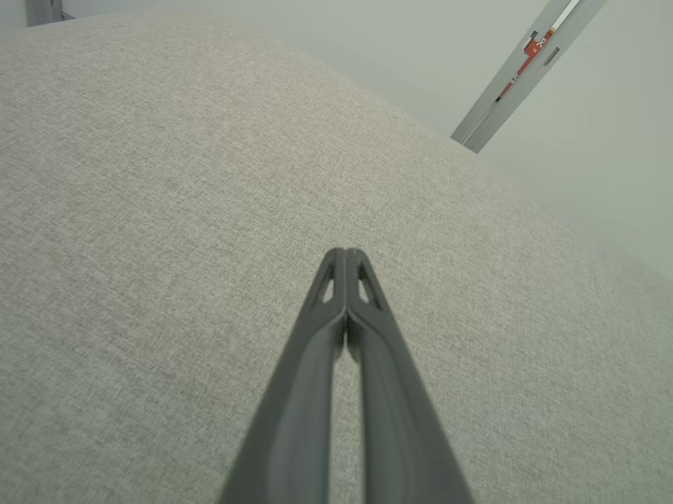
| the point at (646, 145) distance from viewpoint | 65.6 centimeters. |
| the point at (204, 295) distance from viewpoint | 16.8 centimeters. |
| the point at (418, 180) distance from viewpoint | 30.4 centimeters. |
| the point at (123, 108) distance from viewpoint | 22.0 centimeters. |
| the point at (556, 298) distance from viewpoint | 27.5 centimeters. |
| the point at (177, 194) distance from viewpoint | 19.3 centimeters. |
